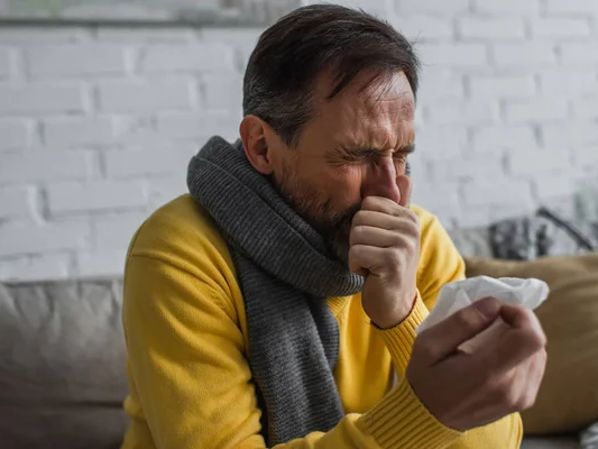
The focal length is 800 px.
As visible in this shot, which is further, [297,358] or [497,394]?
[297,358]

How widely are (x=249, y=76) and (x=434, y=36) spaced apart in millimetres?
1115

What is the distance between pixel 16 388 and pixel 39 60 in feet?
2.35

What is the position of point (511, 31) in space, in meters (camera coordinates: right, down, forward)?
(0.60, -0.54, 2.26)

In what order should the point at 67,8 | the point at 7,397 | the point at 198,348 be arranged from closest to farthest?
the point at 198,348, the point at 7,397, the point at 67,8

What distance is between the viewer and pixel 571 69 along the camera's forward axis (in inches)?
92.5

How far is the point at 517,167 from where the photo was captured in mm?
2295

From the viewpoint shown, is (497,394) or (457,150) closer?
(497,394)

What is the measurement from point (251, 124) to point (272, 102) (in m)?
0.05

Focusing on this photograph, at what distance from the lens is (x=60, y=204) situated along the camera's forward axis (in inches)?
69.0

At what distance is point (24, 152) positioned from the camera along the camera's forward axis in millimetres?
1717

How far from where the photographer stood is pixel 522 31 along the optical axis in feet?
7.46

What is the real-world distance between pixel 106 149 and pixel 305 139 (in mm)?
825

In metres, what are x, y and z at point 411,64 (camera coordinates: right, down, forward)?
(0.16, -0.23, 1.13)

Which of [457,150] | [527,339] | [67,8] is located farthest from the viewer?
[457,150]

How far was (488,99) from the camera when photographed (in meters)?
2.24

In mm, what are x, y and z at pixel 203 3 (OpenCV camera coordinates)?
(-222, -514, 1860)

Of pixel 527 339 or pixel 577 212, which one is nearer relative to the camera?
pixel 527 339

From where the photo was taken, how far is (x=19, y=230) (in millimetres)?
1723

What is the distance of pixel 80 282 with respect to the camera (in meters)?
1.57

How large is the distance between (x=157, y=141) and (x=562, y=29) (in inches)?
49.4

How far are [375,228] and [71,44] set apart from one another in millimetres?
1031

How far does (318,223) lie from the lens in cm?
113
